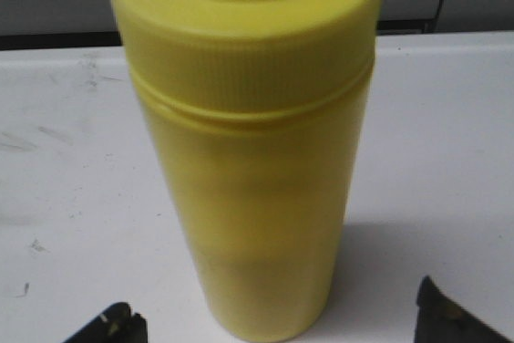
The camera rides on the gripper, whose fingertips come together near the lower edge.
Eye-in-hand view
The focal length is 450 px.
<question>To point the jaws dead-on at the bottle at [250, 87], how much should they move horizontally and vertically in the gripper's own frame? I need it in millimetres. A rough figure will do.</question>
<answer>Left 7 mm; up 62 mm.</answer>
